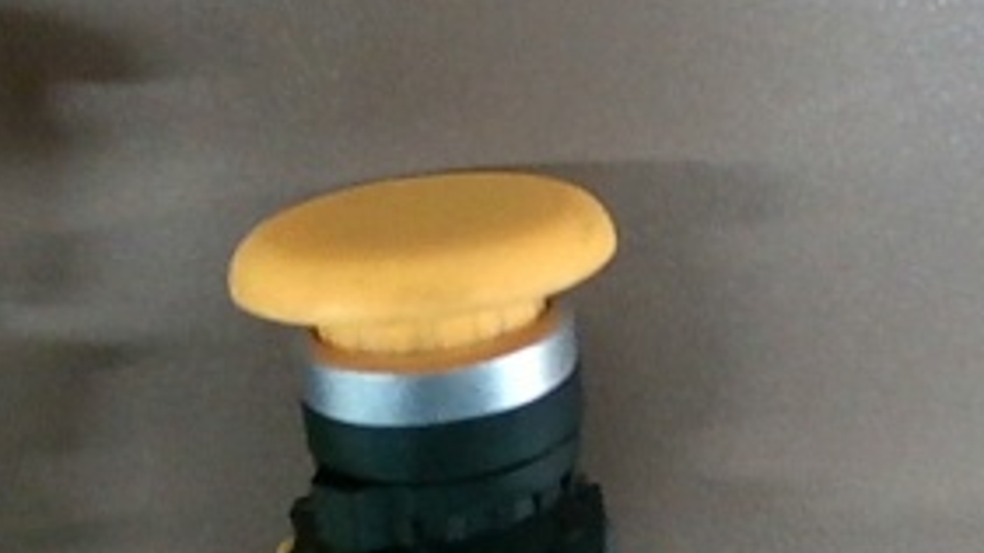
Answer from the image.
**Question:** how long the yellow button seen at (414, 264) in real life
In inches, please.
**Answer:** Measured end to end, the yellow button seen at (414, 264) is approximately 1.5 inches.

